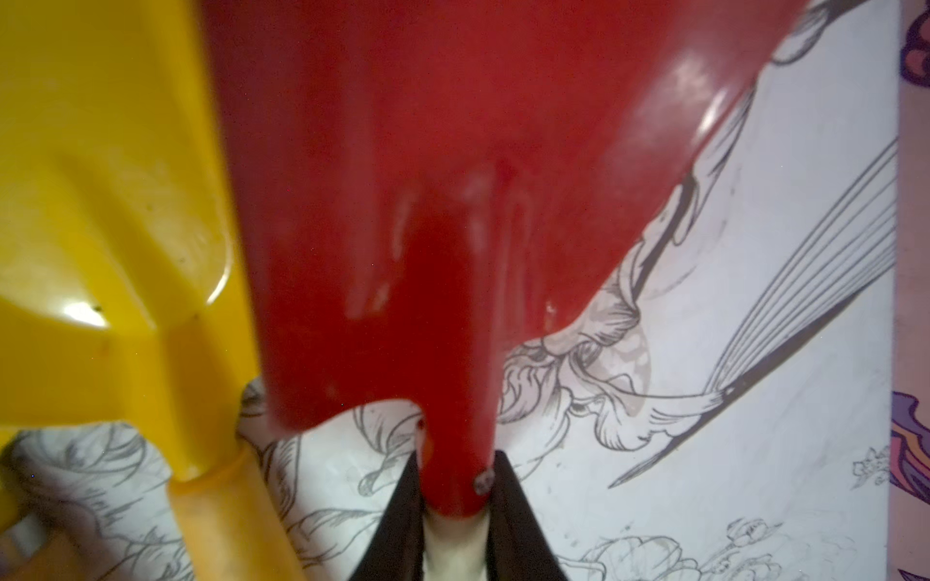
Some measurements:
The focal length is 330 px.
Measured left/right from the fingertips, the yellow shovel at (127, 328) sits 7.0 cm to the left.
